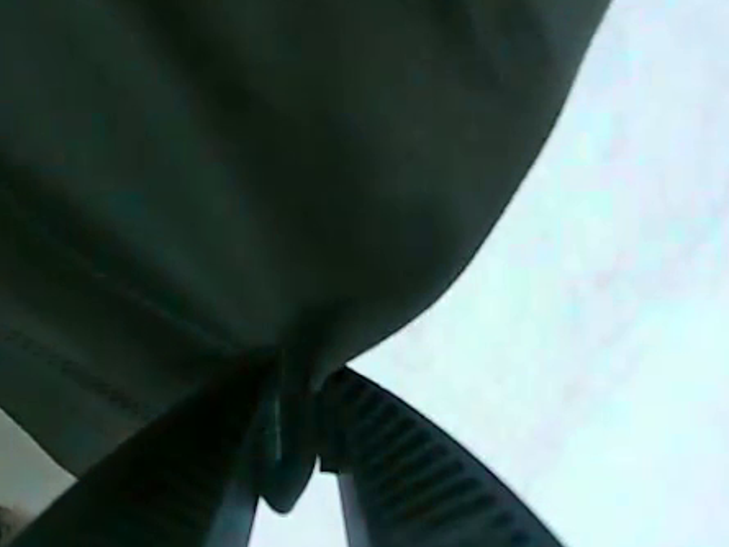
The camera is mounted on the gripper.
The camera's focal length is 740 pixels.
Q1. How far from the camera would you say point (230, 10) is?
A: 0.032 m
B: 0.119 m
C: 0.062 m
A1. B

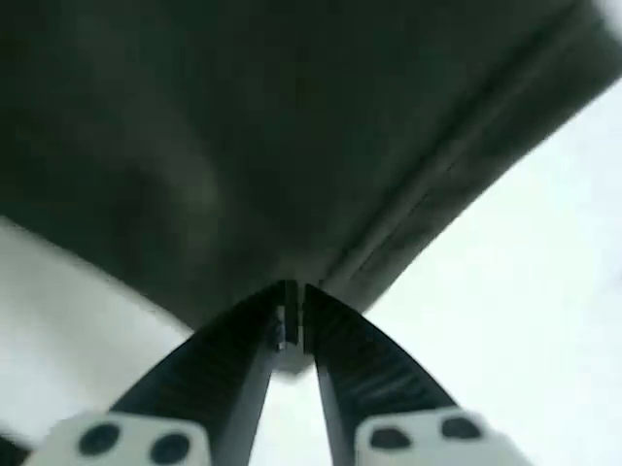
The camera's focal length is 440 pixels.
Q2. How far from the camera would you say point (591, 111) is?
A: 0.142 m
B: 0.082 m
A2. A

